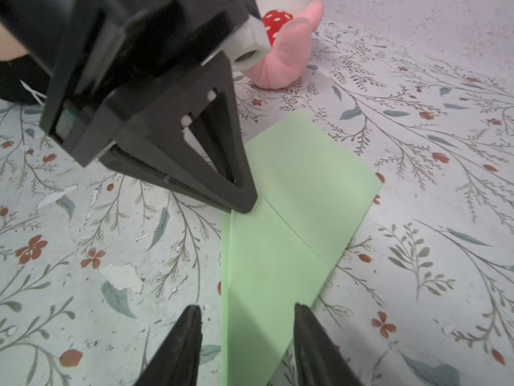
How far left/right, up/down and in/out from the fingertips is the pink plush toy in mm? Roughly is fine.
Travel 55 millimetres right, 111 millimetres up and 235 millimetres forward.
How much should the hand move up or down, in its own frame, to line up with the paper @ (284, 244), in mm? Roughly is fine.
The gripper's vertical error to the paper @ (284, 244), expressed in its own frame, is 22 millimetres down.
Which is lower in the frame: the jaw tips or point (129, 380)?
In the frame, point (129, 380) appears lower than the jaw tips.
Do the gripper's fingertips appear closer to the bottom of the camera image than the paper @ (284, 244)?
Yes.
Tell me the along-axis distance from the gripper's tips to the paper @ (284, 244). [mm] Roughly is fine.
About 67 millimetres along the axis.
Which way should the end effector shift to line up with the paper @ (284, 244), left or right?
It's right for the paper @ (284, 244).
